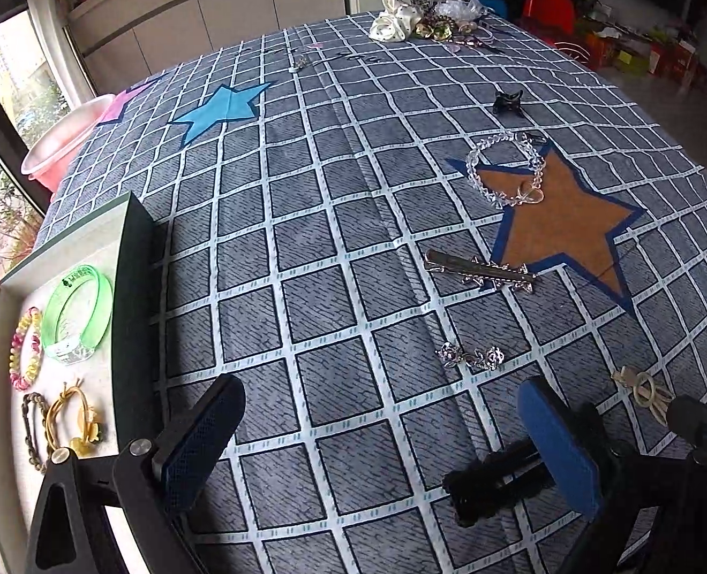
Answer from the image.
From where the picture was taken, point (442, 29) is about 0.342 metres away.
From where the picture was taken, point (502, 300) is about 0.161 metres away.
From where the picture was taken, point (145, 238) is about 0.203 metres away.
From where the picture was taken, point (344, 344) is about 0.160 metres away.
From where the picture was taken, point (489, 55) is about 0.320 metres away.
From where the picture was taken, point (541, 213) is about 0.186 metres away.
